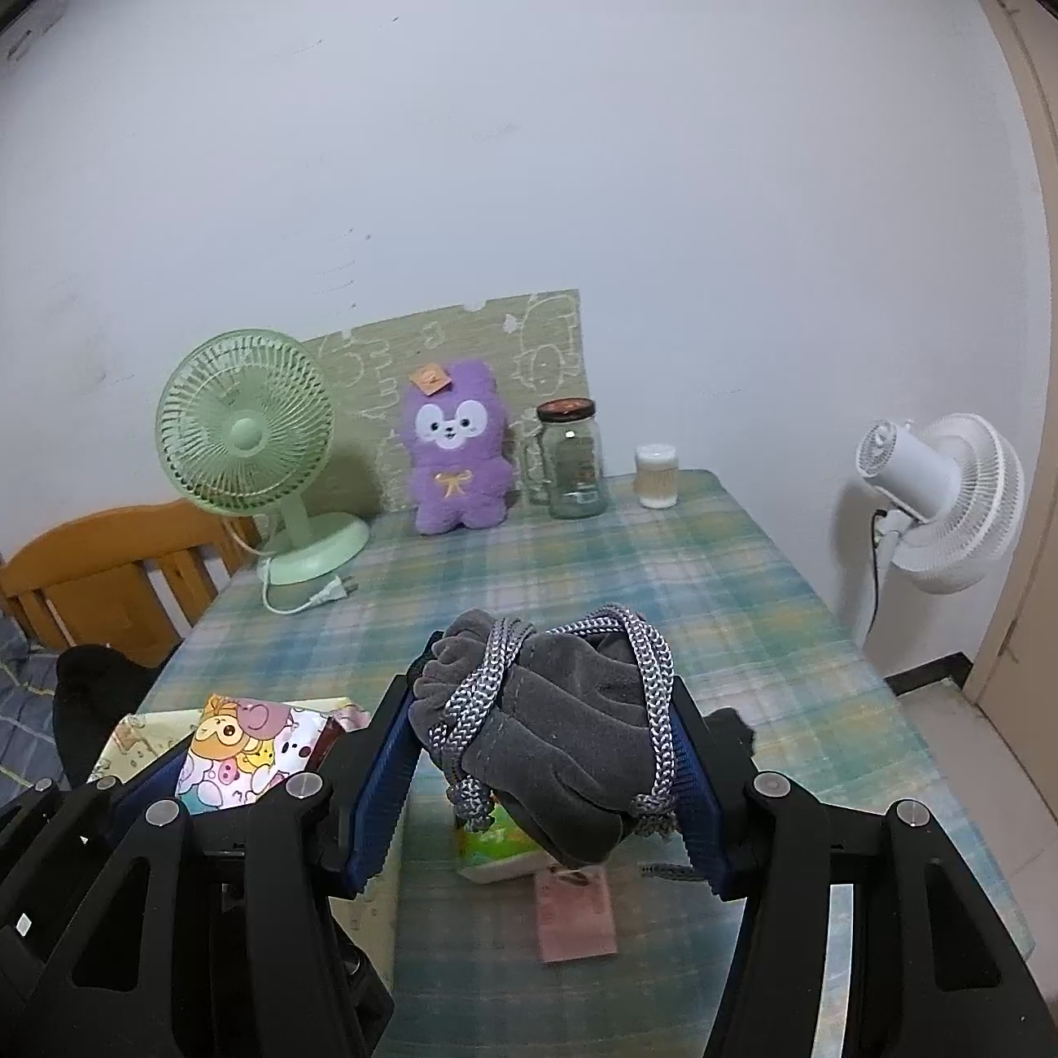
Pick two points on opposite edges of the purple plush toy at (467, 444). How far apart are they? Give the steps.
Physical span ~ 12.0 cm
Edge pixels: (409, 452), (503, 440)
Span in pixels = sqrt((503 - 409)**2 + (452 - 440)**2) = 95 px
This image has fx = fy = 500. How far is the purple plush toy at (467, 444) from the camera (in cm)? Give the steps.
Depth = focal length * physical span / span in pixels = 500 * 12.0 / 95 = 63.2 cm
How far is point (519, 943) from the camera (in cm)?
21.1
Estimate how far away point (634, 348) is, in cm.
63.7
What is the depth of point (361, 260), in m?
0.553
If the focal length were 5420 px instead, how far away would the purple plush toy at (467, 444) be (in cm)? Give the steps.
Depth = focal length * physical span / span in pixels = 5420 * 12.0 / 95 = 684.6 cm
